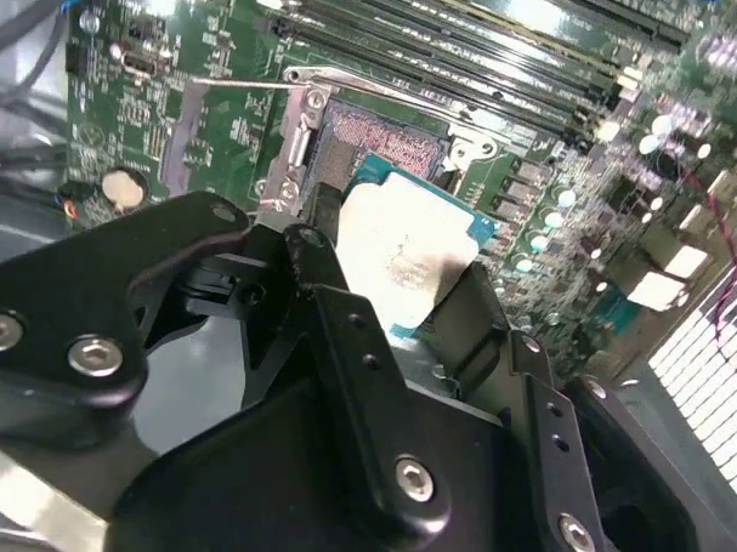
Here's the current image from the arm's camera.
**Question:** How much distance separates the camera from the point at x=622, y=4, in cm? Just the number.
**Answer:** 18.9

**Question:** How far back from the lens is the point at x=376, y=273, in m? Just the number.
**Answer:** 0.148

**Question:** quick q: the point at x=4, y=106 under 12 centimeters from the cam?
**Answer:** no

